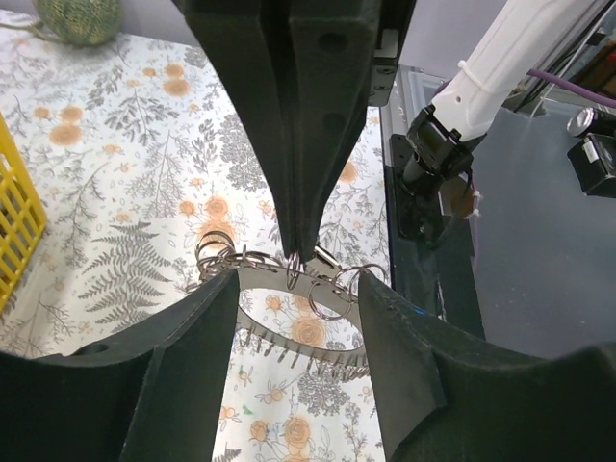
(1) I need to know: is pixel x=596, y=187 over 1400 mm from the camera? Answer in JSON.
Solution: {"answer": false}
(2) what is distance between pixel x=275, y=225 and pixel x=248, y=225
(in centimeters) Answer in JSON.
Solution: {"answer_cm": 3.6}
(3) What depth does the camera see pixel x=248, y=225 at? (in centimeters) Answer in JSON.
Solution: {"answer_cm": 50.7}
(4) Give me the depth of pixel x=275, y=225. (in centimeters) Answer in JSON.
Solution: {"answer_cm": 51.5}
